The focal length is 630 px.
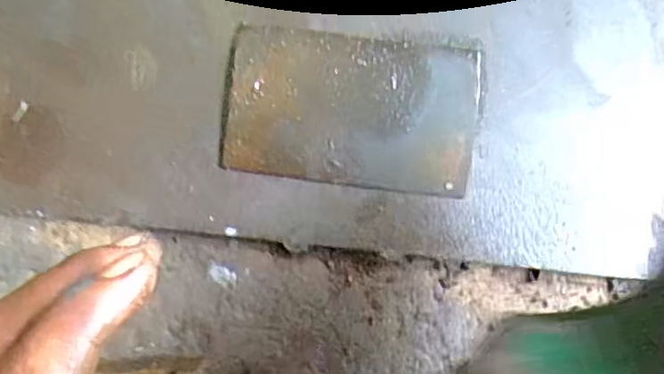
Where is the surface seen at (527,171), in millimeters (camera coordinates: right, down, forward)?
(92, -7, 296)

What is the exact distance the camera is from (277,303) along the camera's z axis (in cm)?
30.9

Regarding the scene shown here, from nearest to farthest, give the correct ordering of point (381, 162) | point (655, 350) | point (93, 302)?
point (93, 302) → point (655, 350) → point (381, 162)

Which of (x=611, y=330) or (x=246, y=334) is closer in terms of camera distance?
(x=611, y=330)

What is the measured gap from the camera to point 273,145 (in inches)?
11.59

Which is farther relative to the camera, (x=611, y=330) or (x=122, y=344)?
(x=122, y=344)

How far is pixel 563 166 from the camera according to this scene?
0.296 m

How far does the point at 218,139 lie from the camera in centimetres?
29.9

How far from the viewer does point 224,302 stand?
31.0cm

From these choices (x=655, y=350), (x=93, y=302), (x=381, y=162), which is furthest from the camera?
(x=381, y=162)

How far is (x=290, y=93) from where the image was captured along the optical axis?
29.2 centimetres

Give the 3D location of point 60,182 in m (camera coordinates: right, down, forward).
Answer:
(-0.130, -0.002, 0.301)

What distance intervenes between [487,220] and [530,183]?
0.087 feet

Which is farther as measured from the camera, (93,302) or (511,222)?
(511,222)

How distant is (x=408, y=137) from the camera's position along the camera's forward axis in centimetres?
29.3

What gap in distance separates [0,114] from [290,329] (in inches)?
6.83

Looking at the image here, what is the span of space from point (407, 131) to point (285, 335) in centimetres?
11.5

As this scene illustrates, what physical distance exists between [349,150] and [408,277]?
70 mm

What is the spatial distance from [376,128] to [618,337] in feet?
0.488

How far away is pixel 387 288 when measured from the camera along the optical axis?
0.310 m

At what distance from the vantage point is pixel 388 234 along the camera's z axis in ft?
0.972

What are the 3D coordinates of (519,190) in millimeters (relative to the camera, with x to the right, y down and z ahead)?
(88, 1, 296)

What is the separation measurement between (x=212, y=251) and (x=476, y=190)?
0.429 feet
